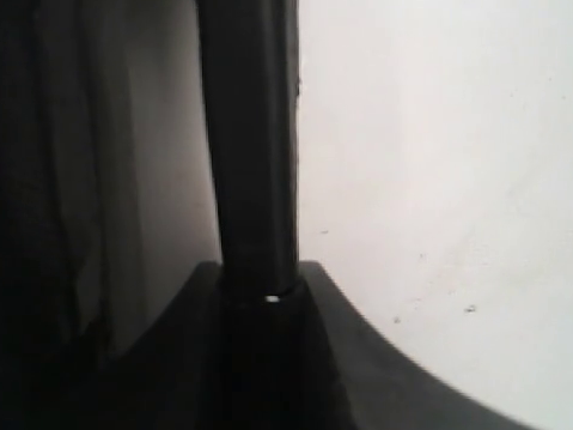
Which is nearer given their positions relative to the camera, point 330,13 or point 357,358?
point 357,358

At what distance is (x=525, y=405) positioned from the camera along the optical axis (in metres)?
0.213

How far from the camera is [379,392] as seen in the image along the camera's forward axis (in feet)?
0.236

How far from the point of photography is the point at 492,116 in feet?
0.593

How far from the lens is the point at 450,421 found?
0.065m

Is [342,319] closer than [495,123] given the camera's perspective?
Yes

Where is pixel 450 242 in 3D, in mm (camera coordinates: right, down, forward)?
(52, 9, 192)

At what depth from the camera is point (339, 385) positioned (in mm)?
75

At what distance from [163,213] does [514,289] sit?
0.115m

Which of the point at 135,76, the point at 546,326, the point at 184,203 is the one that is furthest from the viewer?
the point at 546,326

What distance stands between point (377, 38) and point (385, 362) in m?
0.115

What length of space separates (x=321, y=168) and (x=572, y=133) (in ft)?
0.250

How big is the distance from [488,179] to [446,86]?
32mm

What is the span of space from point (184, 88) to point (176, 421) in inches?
4.68

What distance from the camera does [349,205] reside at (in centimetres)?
18.6

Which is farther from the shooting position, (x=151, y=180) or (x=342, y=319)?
(x=151, y=180)

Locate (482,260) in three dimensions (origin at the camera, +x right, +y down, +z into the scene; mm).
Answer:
(62, 14, 195)

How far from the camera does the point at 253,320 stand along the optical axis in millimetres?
96

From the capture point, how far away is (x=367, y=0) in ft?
0.550

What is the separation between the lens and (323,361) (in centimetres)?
8.3

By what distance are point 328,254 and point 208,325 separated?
0.102m

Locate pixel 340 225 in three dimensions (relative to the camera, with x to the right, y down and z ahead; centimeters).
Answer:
(1.7, 0.3, 18.8)

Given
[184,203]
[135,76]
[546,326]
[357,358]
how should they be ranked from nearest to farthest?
[357,358]
[135,76]
[184,203]
[546,326]
